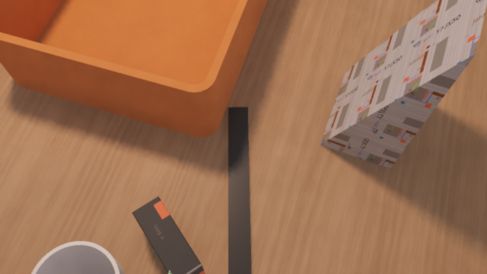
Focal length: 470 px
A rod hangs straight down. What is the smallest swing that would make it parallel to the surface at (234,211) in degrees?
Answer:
90
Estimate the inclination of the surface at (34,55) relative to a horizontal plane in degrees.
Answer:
90
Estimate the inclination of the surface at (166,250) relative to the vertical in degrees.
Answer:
90
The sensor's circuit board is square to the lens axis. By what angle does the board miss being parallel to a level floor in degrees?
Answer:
26
